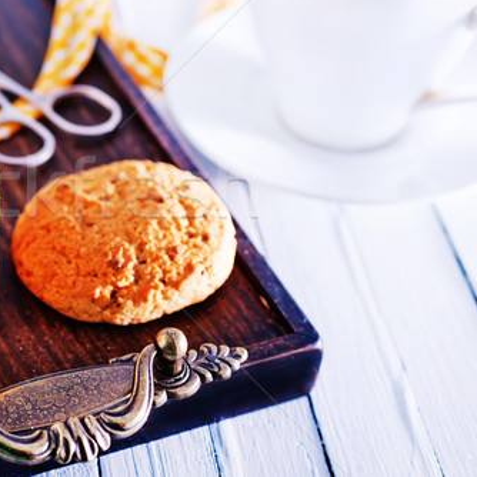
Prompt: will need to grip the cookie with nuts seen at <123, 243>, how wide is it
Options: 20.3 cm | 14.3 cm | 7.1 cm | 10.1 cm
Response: 7.1 cm

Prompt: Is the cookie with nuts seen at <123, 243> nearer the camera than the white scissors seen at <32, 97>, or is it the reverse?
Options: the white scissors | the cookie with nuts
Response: the cookie with nuts

